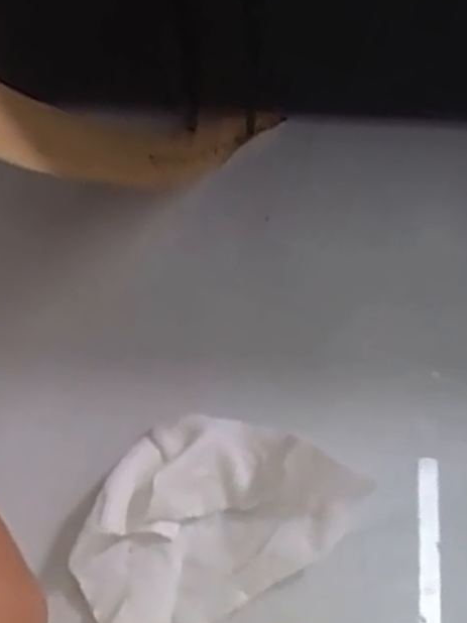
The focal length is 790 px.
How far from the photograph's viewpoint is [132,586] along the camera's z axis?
16.5cm

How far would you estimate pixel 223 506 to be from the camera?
173 mm

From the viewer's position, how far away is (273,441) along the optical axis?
0.174 metres

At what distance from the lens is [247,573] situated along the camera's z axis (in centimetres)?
16.5

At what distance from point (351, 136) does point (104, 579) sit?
0.126m

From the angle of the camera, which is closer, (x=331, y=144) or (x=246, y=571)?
(x=246, y=571)

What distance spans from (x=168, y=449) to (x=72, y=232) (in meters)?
0.060

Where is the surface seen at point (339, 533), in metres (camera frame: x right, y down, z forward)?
(0.022, 0.047, 0.164)

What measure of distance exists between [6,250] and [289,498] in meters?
0.093

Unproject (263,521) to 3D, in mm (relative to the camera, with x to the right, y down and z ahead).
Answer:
(6, 46, 169)

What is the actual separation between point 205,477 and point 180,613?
0.096 ft

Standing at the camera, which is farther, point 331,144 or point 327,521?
point 331,144

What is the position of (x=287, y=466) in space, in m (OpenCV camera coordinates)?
(0.012, 0.034, 0.170)

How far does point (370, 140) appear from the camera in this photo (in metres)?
0.211

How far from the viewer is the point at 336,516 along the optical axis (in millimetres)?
165

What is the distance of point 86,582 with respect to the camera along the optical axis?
0.548 ft

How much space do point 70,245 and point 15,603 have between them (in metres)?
0.109

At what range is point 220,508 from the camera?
0.172 metres

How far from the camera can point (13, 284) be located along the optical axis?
203 mm
